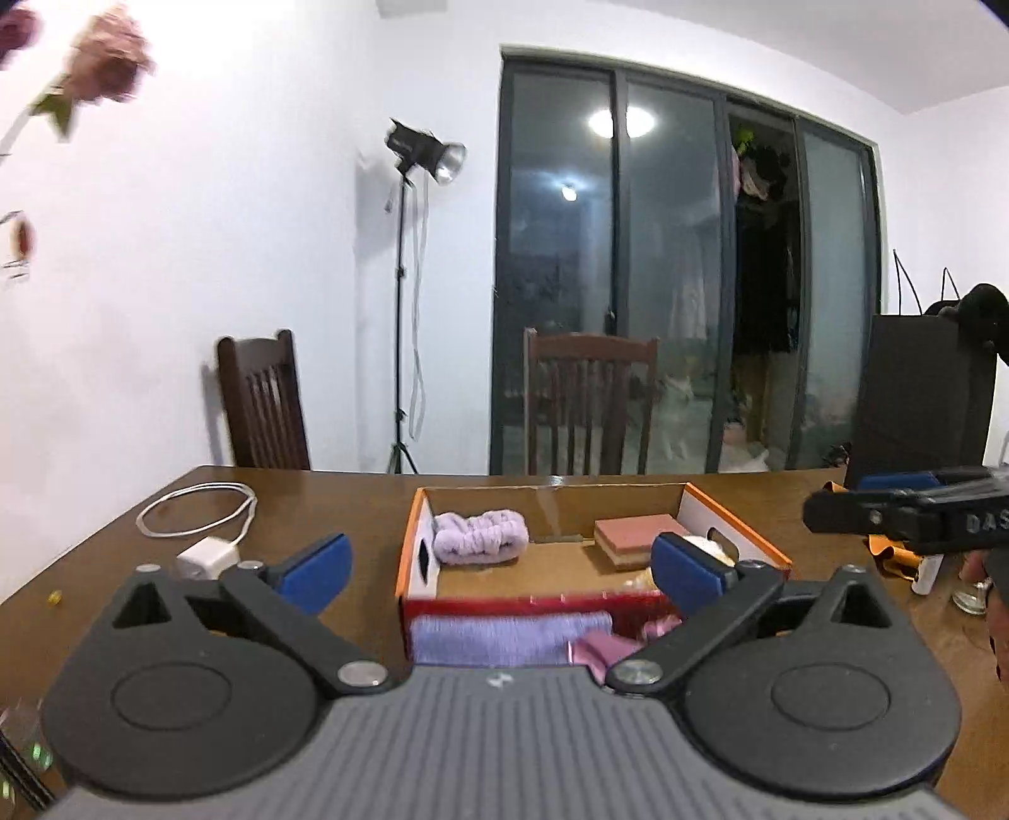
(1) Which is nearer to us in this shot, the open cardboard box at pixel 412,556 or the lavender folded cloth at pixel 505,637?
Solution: the lavender folded cloth
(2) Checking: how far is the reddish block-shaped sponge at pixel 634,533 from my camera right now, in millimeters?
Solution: ~500 millimeters
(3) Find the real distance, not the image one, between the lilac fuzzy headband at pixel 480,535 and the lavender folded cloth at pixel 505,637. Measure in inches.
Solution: ~7.5 inches
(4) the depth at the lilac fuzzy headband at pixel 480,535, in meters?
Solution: ~0.484 meters
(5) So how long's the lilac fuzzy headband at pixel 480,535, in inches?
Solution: ~3.9 inches
